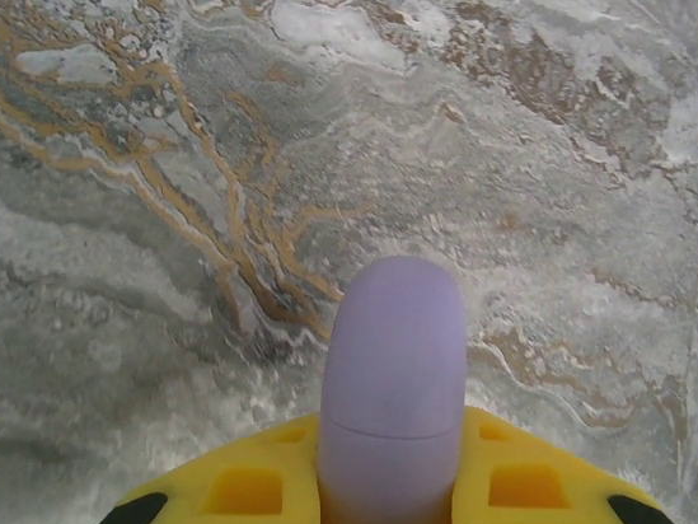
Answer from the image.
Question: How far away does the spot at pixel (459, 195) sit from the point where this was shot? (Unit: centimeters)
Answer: 14.9

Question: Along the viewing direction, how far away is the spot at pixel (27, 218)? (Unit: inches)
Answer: 3.9

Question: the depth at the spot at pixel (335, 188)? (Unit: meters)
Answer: 0.131

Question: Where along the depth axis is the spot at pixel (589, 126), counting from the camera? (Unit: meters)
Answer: 0.177

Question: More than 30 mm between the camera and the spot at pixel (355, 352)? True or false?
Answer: true

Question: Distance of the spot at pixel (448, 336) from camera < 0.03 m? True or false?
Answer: false

